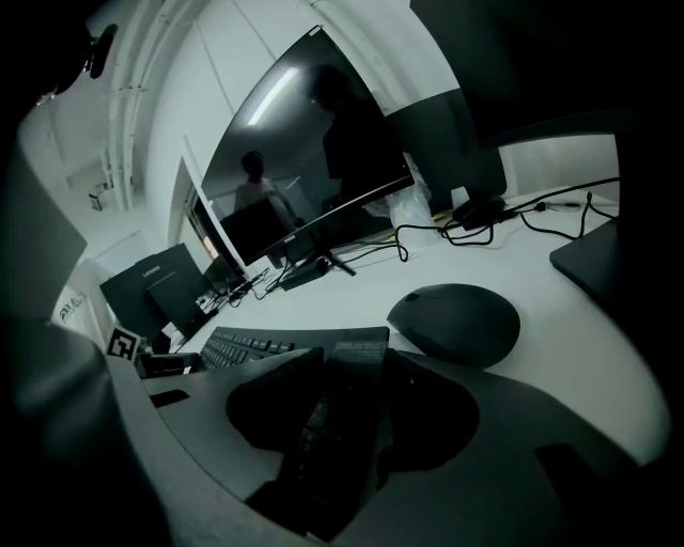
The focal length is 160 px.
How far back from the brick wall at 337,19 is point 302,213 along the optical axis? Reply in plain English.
I don't see any brick wall in this image.
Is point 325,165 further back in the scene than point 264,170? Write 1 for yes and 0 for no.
0
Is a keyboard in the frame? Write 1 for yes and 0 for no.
1
